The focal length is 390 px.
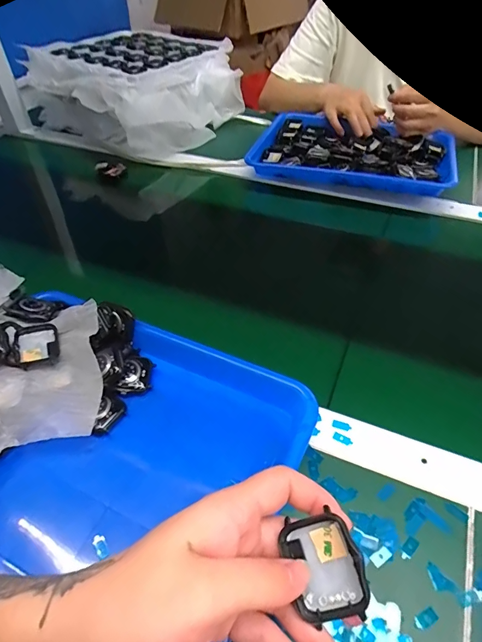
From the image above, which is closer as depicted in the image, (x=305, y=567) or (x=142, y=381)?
(x=305, y=567)

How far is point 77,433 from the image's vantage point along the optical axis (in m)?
0.316

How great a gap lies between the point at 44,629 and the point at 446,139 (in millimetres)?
808

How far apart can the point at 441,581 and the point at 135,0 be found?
1988mm

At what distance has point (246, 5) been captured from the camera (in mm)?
1436

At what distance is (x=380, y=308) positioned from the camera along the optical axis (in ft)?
3.048

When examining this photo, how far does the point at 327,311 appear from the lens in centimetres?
95.8

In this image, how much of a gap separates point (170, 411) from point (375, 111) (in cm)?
66.9

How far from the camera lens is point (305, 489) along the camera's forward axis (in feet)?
0.695

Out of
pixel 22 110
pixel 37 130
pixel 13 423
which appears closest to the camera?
pixel 13 423

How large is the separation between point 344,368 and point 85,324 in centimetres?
26.0

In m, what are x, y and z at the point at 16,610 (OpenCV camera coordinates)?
(-0.094, 0.121, 0.165)

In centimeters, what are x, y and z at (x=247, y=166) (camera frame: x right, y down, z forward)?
(1.1, -26.3, 67.0)

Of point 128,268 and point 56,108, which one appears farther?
point 128,268

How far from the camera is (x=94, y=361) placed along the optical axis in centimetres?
36.2

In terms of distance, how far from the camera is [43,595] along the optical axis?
168 mm

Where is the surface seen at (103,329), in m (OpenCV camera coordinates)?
(-0.134, 0.008, 0.382)

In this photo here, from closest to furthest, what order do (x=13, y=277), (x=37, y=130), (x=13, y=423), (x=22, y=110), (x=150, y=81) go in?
(x=13, y=423) → (x=13, y=277) → (x=150, y=81) → (x=22, y=110) → (x=37, y=130)

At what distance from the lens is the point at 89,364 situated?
1.185 feet

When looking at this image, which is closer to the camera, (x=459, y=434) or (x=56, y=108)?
(x=459, y=434)

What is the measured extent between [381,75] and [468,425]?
2.541 feet

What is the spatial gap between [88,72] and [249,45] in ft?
3.708

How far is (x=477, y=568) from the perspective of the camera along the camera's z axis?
278 millimetres
